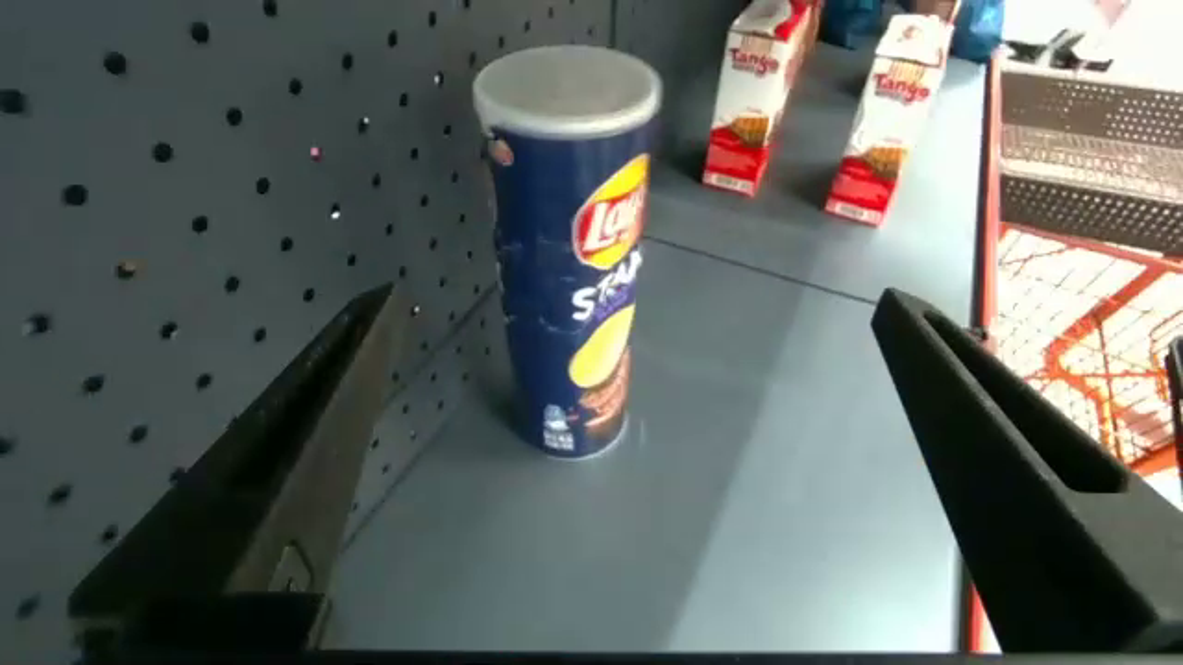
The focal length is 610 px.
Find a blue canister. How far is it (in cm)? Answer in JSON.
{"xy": [568, 98], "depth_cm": 21.8}
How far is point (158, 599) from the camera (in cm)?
6.2
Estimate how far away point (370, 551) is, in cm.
29.6
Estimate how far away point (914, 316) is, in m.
0.110
